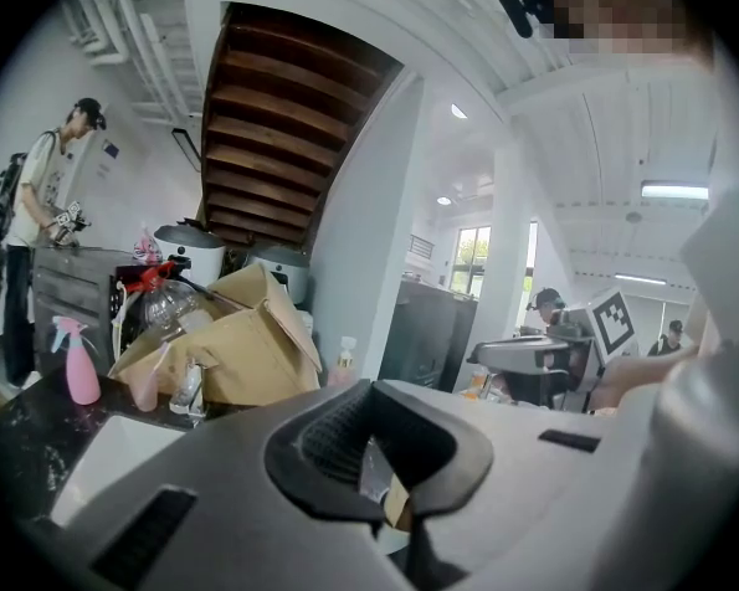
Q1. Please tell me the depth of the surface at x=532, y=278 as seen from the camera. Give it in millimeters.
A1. 3827 millimeters

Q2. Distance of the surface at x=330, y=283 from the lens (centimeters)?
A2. 156.5 centimeters

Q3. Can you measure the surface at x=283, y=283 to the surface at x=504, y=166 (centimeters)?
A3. 206.4 centimeters

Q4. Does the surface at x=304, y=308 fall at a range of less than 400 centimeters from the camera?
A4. Yes

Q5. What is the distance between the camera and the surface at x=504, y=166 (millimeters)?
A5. 1178 millimeters

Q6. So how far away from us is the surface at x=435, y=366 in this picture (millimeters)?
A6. 1182 millimeters

